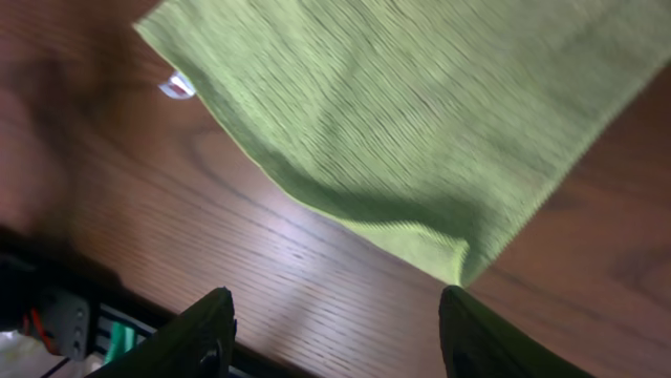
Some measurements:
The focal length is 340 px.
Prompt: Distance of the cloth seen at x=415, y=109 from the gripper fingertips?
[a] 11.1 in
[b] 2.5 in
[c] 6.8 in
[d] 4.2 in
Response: [c] 6.8 in

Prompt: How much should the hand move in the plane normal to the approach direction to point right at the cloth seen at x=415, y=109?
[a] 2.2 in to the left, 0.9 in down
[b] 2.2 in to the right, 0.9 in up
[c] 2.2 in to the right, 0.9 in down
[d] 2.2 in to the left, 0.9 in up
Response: [b] 2.2 in to the right, 0.9 in up

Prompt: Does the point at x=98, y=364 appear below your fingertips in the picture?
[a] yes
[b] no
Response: [a] yes

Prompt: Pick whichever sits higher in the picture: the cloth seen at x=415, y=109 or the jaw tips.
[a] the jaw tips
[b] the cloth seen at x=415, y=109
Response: [b] the cloth seen at x=415, y=109

